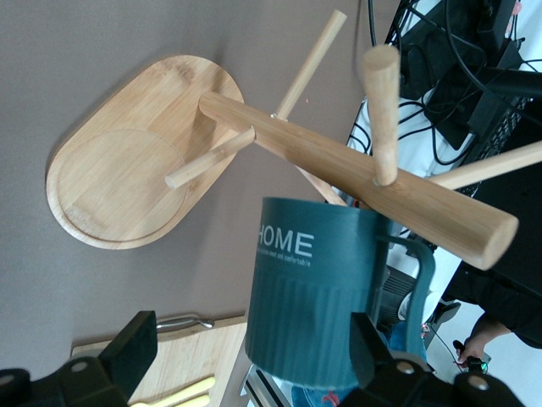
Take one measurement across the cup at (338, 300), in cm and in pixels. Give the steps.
Real span ≈ 9.5 cm
Edge pixels: (326, 388), (351, 208)
Apparent span = √((351 - 326)² + (388 - 208)²) = 182 px
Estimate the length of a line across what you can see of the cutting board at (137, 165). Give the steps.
Real span ≈ 21.9 cm
Edge pixels: (70, 233), (229, 74)
Apparent span = √((229 - 70)² + (233 - 74)²) = 225 px
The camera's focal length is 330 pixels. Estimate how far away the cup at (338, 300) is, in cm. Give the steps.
Distance from the camera = focal length · real span / apparent span = 330 · 9.5 / 182 = 17.2 cm
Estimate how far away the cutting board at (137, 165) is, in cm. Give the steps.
Distance from the camera = focal length · real span / apparent span = 330 · 21.9 / 225 = 32.1 cm
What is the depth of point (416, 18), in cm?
44.5
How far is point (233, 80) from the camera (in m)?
0.334
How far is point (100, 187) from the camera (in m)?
0.308
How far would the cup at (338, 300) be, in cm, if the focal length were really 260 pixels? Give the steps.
Distance from the camera = focal length · real span / apparent span = 260 · 9.5 / 182 = 13.6 cm
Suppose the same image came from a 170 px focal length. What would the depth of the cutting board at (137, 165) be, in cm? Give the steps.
Distance from the camera = focal length · real span / apparent span = 170 · 21.9 / 225 = 16.5 cm
